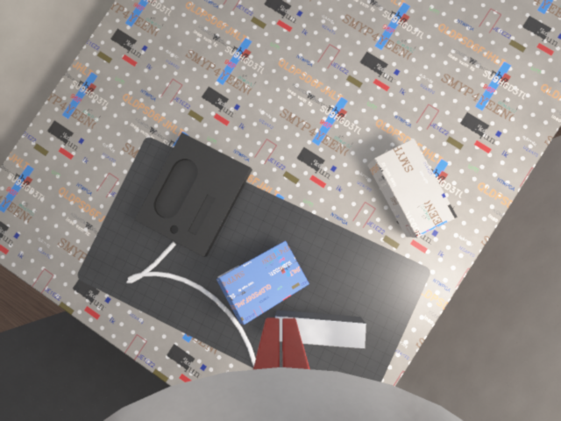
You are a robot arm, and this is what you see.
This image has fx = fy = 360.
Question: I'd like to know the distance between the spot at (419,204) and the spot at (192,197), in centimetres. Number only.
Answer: 32.8

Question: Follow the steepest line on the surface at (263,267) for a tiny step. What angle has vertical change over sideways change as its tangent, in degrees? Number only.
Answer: 22

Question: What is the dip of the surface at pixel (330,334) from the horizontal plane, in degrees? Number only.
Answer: 0

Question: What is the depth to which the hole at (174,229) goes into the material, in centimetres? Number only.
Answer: 0.7

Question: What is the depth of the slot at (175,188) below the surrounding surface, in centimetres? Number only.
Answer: 0.7

